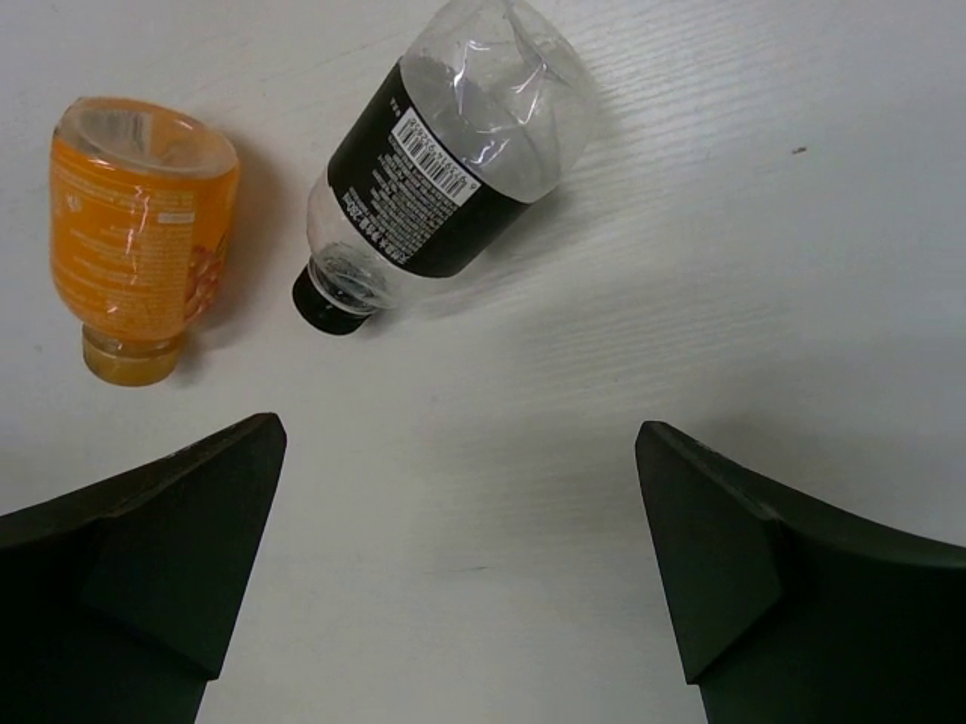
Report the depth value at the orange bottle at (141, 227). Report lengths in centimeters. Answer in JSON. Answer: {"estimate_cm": 21.3}
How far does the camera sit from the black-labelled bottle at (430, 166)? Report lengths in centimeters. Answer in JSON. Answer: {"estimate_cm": 17.2}
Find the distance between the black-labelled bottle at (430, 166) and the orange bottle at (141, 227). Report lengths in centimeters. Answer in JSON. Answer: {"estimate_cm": 11.7}
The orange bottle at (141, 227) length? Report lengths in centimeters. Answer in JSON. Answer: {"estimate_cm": 12.4}
